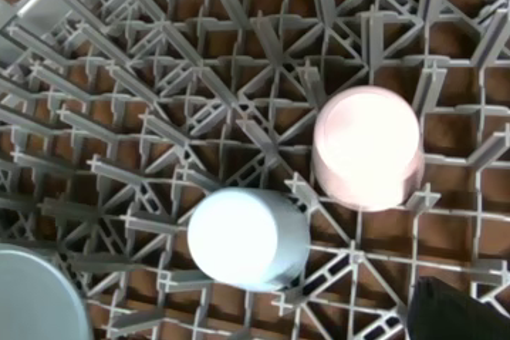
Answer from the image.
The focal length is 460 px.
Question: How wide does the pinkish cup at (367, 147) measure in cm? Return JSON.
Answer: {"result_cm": 5.9}

